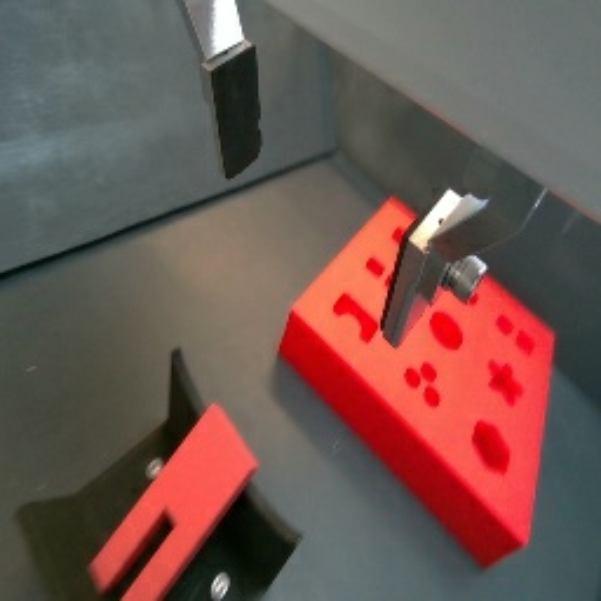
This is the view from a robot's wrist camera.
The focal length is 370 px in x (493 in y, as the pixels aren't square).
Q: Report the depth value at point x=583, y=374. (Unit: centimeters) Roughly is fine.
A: 46cm
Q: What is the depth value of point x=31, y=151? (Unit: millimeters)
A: 327mm
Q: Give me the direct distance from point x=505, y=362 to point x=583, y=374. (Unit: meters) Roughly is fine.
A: 0.17m
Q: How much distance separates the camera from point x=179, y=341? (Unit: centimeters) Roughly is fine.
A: 34cm
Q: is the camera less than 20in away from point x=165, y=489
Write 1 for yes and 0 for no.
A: 1
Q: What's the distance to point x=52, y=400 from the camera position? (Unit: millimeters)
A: 276mm
